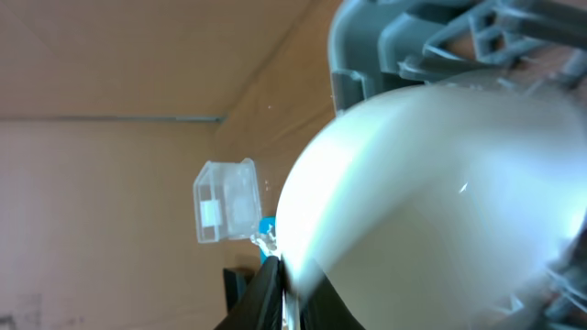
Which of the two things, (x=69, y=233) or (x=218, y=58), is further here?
(x=69, y=233)

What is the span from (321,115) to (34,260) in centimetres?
91.5

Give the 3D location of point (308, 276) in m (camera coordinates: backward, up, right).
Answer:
(-0.078, -0.029, 0.005)

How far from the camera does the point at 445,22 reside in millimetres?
217

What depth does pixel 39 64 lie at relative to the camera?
0.535 metres

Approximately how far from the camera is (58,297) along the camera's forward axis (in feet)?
2.728

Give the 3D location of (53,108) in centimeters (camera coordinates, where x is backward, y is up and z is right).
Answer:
(-76.2, 14.2, -61.4)

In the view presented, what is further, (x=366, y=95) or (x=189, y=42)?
(x=189, y=42)

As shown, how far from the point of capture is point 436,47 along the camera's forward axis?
23.4cm

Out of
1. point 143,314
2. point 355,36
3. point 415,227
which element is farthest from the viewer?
point 143,314

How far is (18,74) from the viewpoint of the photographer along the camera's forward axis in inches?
22.12

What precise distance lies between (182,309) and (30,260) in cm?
45.2

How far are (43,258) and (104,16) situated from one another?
0.758m

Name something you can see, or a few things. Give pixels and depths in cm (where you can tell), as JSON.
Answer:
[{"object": "grey dish rack", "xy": [431, 41], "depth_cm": 23.3}, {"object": "white bowl", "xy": [431, 183]}]

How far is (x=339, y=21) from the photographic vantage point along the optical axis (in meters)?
0.205

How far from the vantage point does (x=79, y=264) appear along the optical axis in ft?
2.838

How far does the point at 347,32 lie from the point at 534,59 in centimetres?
11.8

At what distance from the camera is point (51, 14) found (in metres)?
0.406
